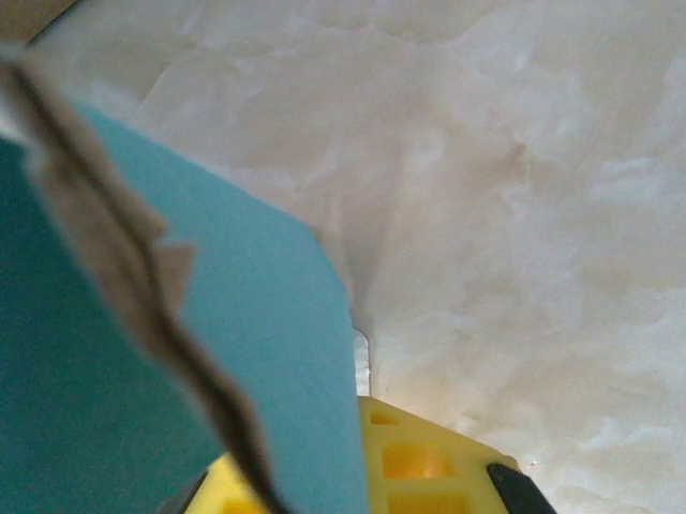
Between the bare marbled table at (515, 161) and the spot at (106, 66), the greater distance from the camera belongs to the spot at (106, 66).
The nearer to the camera, of the spot at (635, 179) and the spot at (244, 81), is the spot at (635, 179).
Seen from the camera, the spot at (364, 174) lies further off than the spot at (373, 468) by about 8 cm.
Of the spot at (322, 235) and the spot at (401, 471), the camera is closer to the spot at (401, 471).
